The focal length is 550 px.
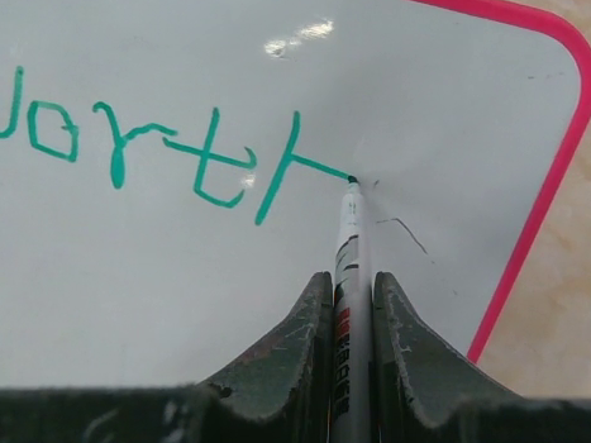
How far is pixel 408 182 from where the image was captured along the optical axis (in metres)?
0.186

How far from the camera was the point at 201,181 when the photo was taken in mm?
202

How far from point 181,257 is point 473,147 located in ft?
0.384

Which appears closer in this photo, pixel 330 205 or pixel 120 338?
pixel 330 205

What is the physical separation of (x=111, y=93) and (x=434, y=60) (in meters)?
0.108

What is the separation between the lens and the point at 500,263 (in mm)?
192

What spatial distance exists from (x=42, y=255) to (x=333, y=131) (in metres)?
0.129

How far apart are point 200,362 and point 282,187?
8.7cm

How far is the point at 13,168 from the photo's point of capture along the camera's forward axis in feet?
0.704

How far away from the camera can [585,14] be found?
15.60 inches

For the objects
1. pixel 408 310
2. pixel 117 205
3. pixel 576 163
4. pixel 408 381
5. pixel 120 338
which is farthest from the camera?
pixel 576 163

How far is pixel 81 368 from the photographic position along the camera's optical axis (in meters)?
0.248

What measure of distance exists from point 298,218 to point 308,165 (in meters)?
0.021

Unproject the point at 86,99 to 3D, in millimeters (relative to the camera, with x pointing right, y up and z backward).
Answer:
(-70, 41, -195)

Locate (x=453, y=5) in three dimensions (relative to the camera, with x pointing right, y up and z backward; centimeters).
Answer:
(4.8, 6.6, -16.0)

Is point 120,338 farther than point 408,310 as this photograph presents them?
Yes

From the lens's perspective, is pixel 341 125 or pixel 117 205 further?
pixel 117 205

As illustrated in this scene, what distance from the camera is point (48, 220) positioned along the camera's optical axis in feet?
0.730

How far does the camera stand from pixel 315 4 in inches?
6.61

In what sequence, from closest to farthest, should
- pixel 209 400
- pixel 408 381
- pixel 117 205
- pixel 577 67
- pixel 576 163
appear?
pixel 209 400, pixel 408 381, pixel 577 67, pixel 117 205, pixel 576 163

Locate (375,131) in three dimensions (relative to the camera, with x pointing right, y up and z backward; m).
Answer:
(0.027, 0.030, -0.181)

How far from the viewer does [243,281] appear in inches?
8.57
